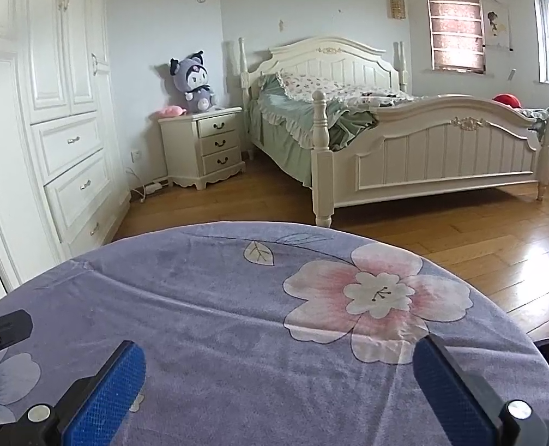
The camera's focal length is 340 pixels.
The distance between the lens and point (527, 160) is 1.8 m.
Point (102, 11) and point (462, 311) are 2.6 m apart.
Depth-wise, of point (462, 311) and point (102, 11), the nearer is point (462, 311).
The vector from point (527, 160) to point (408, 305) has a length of 2.3 m.
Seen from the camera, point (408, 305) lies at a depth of 0.3 m.
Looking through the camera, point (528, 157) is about 1.8 m away.
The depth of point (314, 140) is 1.5 m.
